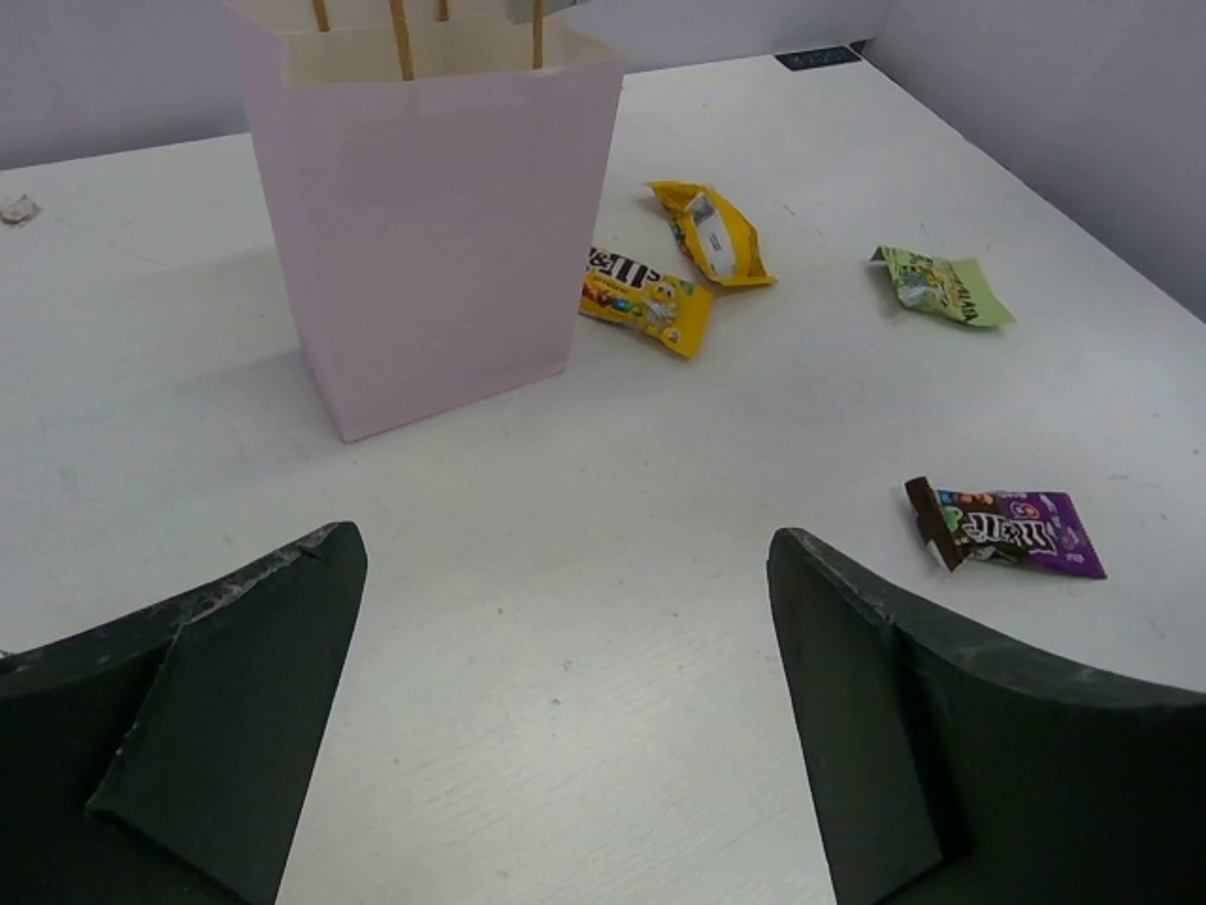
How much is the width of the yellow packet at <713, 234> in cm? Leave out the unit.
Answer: 5.2
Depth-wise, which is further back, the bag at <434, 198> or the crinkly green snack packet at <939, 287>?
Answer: crinkly green snack packet
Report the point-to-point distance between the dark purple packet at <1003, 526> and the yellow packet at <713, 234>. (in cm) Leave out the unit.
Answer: 28.6
